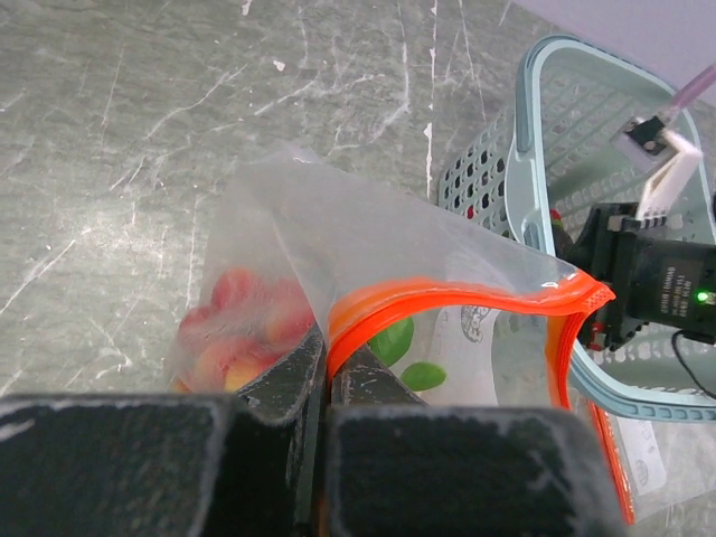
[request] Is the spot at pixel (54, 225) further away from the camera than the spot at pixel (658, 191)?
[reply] Yes
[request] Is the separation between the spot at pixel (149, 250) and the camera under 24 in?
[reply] Yes
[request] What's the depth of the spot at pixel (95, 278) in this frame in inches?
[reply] ~12.9 in
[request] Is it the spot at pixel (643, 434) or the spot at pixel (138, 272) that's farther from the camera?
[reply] The spot at pixel (643, 434)
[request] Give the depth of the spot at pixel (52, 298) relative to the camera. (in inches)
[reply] ~12.3 in
